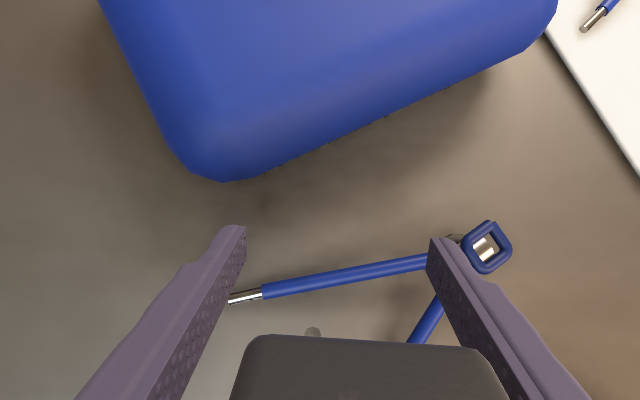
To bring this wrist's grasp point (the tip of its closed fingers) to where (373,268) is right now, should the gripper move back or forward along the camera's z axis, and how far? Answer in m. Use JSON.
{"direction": "forward", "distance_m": 0.019}

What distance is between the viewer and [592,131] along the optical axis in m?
0.233

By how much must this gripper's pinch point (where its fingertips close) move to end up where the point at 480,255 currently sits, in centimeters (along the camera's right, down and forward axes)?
(7.1, 0.5, 1.4)

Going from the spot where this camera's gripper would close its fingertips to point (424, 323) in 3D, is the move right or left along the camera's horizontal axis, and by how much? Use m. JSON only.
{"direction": "right", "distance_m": 0.044}

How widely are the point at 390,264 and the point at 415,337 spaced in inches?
1.48

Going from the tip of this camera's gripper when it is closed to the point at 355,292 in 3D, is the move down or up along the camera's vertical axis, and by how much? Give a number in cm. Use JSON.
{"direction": "down", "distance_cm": 2.8}

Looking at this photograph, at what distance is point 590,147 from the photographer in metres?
0.231

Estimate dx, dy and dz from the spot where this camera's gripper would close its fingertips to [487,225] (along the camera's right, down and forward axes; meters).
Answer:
(0.075, -0.009, 0.016)

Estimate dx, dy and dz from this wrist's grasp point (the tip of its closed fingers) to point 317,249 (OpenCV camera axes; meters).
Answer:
(-0.009, 0.005, 0.033)

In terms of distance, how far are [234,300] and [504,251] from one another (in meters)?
0.136

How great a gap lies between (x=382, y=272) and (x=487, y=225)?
0.056m

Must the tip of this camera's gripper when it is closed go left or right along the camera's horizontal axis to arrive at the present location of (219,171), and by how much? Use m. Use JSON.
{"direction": "left", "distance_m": 0.051}

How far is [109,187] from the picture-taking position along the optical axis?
194 millimetres

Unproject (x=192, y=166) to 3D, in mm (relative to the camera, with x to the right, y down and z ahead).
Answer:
(-56, -15, 163)

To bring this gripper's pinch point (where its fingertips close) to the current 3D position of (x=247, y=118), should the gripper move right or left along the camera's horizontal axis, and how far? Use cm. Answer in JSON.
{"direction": "left", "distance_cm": 3.7}

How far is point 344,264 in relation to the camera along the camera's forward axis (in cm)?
20.1

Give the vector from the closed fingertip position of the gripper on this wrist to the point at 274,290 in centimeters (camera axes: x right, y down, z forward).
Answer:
(-3.0, 2.3, 1.8)

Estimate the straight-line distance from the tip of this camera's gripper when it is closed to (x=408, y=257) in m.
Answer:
0.044

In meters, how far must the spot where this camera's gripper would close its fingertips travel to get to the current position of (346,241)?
0.037

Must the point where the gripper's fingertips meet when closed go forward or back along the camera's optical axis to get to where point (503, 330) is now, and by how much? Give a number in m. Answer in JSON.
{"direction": "back", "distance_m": 0.065}
